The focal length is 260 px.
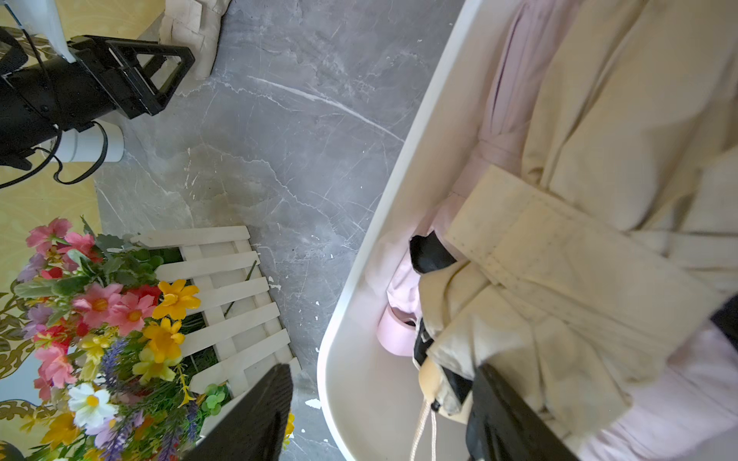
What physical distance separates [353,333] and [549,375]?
0.293 feet

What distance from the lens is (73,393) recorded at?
185 millimetres

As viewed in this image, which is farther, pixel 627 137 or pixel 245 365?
pixel 245 365

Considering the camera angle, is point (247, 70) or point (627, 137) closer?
point (627, 137)

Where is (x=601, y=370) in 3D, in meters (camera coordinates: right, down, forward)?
(0.069, 0.040, 0.080)

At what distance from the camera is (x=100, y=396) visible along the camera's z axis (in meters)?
0.185

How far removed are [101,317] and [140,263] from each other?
5.2 cm

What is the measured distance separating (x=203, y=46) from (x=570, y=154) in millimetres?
446

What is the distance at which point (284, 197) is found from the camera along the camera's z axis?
0.333m

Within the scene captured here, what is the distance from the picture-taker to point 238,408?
74 millimetres

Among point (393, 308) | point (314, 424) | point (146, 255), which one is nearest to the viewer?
point (393, 308)

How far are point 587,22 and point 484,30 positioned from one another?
3.3 centimetres

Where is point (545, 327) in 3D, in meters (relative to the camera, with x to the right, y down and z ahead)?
(0.054, 0.029, 0.084)

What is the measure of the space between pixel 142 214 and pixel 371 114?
1.689 ft

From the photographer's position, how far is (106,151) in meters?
0.492

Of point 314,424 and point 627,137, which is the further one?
point 314,424

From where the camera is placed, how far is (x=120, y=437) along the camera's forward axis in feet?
0.627

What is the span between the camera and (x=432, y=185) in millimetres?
130

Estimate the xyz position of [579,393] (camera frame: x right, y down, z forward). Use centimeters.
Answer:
(6.4, 4.8, 8.2)

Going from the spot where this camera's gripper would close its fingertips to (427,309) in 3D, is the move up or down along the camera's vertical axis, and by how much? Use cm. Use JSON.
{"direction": "up", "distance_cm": 2.1}

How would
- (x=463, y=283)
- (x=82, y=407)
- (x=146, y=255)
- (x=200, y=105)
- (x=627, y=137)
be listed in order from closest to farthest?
1. (x=627, y=137)
2. (x=463, y=283)
3. (x=82, y=407)
4. (x=146, y=255)
5. (x=200, y=105)

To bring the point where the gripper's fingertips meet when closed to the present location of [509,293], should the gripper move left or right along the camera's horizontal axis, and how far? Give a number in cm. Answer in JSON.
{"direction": "right", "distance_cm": 4.4}

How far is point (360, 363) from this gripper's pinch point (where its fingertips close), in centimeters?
6.1

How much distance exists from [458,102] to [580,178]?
0.057 m

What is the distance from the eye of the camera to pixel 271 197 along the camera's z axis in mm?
344

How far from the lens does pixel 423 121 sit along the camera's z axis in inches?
4.18

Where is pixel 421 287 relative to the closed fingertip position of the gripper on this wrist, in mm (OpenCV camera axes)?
(19, -28, 18)
